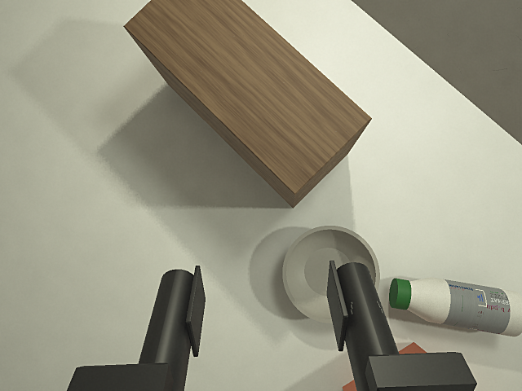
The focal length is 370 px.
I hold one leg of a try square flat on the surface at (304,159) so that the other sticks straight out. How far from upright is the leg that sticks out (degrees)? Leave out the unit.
0

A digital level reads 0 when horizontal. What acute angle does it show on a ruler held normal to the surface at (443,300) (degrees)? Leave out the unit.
84

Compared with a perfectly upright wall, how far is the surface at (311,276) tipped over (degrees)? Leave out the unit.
90

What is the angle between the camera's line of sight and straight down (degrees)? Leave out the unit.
8

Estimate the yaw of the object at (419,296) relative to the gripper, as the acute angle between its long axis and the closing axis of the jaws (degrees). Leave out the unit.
12

